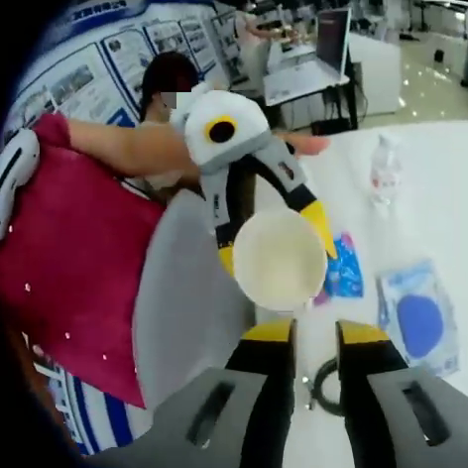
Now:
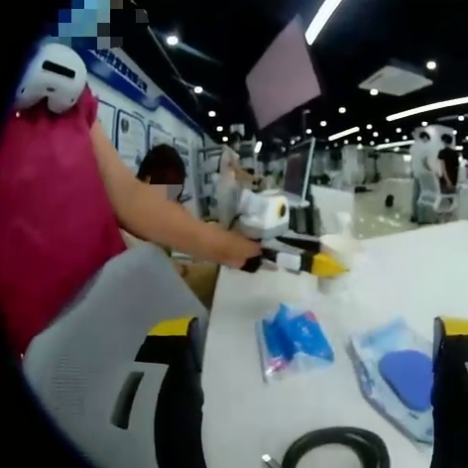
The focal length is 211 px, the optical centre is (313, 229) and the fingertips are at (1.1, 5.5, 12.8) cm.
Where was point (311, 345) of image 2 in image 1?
[345, 276]
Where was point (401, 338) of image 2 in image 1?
[423, 283]
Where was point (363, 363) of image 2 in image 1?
[386, 302]
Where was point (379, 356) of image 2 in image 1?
[400, 297]
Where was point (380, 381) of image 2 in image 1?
[395, 321]
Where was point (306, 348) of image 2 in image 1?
[340, 282]
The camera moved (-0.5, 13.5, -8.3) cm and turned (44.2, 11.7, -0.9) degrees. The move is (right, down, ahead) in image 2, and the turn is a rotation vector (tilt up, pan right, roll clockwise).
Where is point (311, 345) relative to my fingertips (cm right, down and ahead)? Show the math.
In image 1: (345, 276)
Lens distortion: significant, but it mostly cancels in the depth
Without the rotation = (345, 276) rotated by (-44.2, -11.7, 0.9) degrees = (303, 548)
Disparity in y = 548 - 345 = 203 px
Pixels from centre = 548 - 229 = 319 px
Depth = (focal length · move down - pixels from centre · move ahead) / disparity = (211 · 13.5 - 319 · (-8.3)) / 203 = (2848.5 - (-2647.7)) / 203 = 5496.2 / 203 = 27.1 cm
Right of the camera ≈ -0.2 cm
Down from the camera ≈ 16.8 cm
From the fingertips = (right, down, depth) - fingertips = (-0.2, 16.8, 27.1) - (1.1, 5.5, 12.8) = (-1.3, 11.3, 14.3) cm
Would the fingertips close on that exact spot? no
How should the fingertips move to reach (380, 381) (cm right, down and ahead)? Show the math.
In image 1: (395, 321)
Lens distortion: significant, but it mostly cancels in the depth
Without the rotation = (395, 321) rotated by (-44.2, -11.7, 0.9) degrees = (412, 700)
Disparity in y = 700 - 381 = 319 px
Pixels from centre = 700 - 229 = 471 px
Depth = (focal length · move down - pixels from centre · move ahead) / disparity = (211 · 13.5 - 471 · (-8.3)) / 319 = (2848.5 - (-3909.3)) / 319 = 6757.8 / 319 = 21.2 cm
Right of the camera ≈ 8.7 cm
Down from the camera ≈ 19.8 cm
From the fingertips = (right, down, depth) - fingertips = (8.7, 19.8, 21.2) - (1.1, 5.5, 12.8) = (7.6, 14.3, 8.4) cm
Would the fingertips close on that exact spot? no
